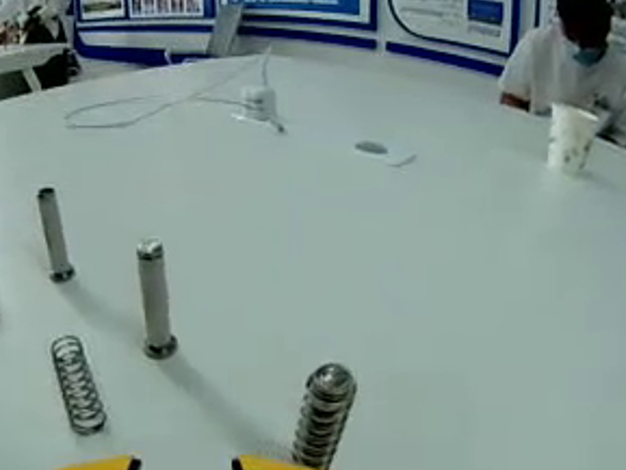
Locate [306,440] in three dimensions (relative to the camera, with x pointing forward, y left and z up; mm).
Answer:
(141, -1, -68)

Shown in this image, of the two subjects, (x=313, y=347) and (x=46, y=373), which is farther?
(x=313, y=347)

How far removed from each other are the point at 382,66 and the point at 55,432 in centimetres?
244.1

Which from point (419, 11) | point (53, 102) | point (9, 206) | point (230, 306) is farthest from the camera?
point (419, 11)

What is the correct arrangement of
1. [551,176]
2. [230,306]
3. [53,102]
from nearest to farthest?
[230,306]
[551,176]
[53,102]

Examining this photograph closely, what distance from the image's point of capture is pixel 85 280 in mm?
250

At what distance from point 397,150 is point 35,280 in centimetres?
41.6

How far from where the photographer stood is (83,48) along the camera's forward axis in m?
4.079

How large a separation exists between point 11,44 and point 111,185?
2.851 m

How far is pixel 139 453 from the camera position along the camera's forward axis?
154 mm

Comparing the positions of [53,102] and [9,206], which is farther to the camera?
[53,102]

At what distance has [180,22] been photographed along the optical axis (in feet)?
10.181

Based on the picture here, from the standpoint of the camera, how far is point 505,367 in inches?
8.81

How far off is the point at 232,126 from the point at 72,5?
4694mm

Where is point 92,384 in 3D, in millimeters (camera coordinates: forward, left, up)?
(173, 93, -66)

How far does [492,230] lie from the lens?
36.6 cm

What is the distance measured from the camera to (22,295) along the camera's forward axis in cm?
22.8

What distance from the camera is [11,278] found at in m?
0.240

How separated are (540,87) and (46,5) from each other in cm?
265.3

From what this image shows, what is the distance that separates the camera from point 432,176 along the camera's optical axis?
464mm

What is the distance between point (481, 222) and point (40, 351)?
0.345 meters

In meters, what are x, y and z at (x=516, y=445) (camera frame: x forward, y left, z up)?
(0.179, -0.099, -0.092)

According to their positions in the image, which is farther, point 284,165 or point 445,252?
point 284,165
